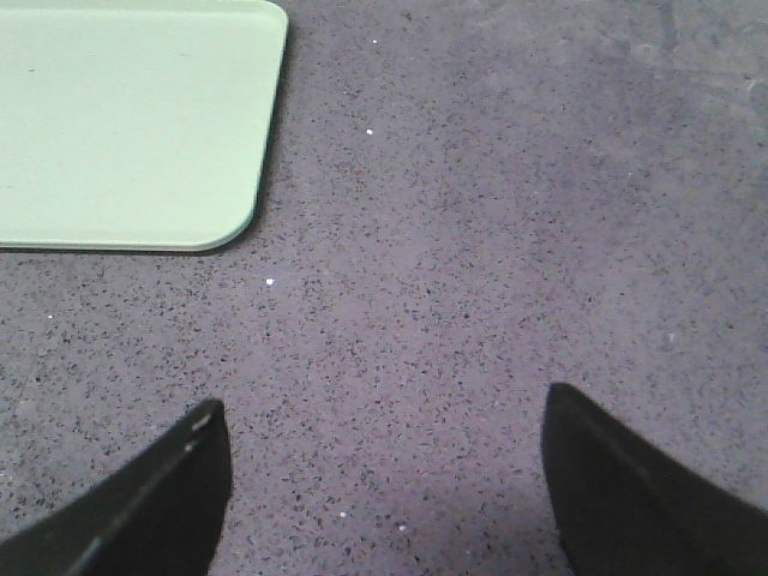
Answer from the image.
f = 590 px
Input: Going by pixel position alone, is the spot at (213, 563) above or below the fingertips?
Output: In the picture, the spot at (213, 563) is below the fingertips.
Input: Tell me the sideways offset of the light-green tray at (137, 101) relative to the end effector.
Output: I need to move sideways to line up with the light-green tray at (137, 101), and the move is 18.6 centimetres to the left.
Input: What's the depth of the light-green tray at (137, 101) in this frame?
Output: The light-green tray at (137, 101) appears at a camera distance of 44.2 centimetres.
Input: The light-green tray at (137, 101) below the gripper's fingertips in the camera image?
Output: No.
